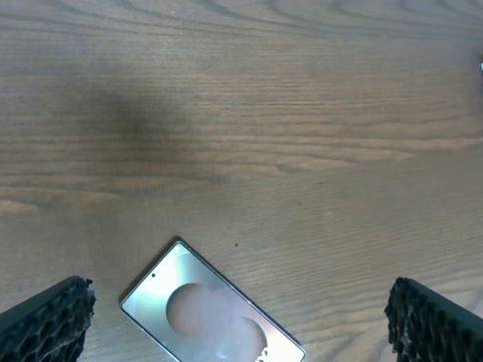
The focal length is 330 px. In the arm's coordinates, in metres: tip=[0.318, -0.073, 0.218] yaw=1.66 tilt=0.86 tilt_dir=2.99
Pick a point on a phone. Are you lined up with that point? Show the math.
Phone: at (187, 307)
Going straight down, the gripper lands at: (175, 303)
Offset right in the picture ≈ 0.011 m
Offset up in the picture ≈ -0.003 m
Picture right, in the arm's axes = (cos(yaw), sin(yaw)) = (cos(1.66), sin(1.66)) = (-0.089, 0.996)
Picture up, in the arm's axes = (-sin(yaw), cos(yaw)) = (-0.996, -0.089)
Move = offset right · picture right + offset up · picture up = 0.011 · (-0.089, 0.996) + (-0.003) · (-0.996, -0.089) = (0.002, 0.011) m
New position = tip + move = (0.318, -0.073) + (0.002, 0.011) = (0.320, -0.062) m
Length of the move = √(0.002² + 0.011²) = 0.011 m
Lined up (within 0.02 m)? 0.011 < 0.02, so yes
